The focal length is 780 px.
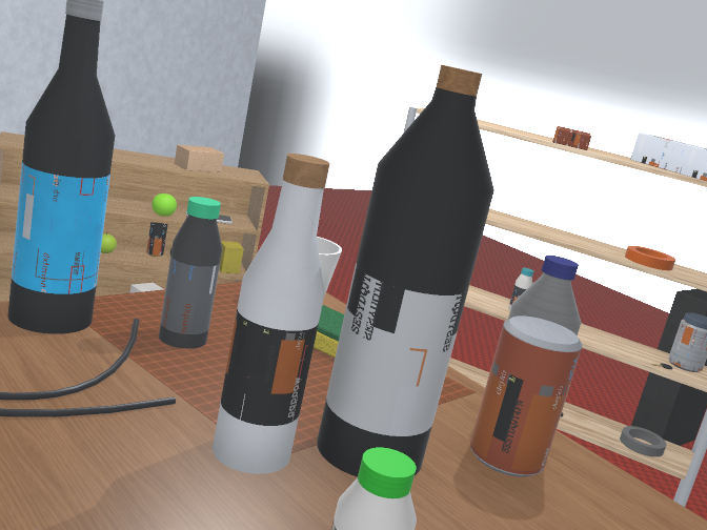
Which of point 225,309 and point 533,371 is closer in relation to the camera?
point 533,371

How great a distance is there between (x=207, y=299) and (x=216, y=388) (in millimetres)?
100

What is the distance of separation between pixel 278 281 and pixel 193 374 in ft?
0.70

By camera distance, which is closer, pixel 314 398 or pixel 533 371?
pixel 533 371

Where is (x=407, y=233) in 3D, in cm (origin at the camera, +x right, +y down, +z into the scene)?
(3.8, -2.2, 54.8)

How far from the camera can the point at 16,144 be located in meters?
2.20

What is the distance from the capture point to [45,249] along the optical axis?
2.305 feet

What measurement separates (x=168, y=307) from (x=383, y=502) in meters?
0.39

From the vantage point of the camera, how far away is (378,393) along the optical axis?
58.1 cm

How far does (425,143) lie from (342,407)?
20.9cm

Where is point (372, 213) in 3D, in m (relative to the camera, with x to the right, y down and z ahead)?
(0.014, -0.037, 0.570)

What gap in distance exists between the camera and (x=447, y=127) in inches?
21.47

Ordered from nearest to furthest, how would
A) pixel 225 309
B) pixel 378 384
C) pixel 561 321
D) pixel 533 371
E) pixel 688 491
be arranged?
pixel 378 384, pixel 533 371, pixel 561 321, pixel 225 309, pixel 688 491

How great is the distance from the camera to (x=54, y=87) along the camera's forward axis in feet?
2.24

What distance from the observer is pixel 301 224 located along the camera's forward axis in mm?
538

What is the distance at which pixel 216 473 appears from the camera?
0.57 metres

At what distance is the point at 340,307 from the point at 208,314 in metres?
0.24

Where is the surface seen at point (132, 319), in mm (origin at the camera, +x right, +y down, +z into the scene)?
(-225, 55, 799)

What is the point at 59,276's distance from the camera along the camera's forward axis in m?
0.71

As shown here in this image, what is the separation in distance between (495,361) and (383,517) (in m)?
0.26

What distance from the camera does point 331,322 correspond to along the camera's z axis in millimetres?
838

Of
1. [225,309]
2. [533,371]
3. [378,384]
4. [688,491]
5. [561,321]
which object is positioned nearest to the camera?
[378,384]
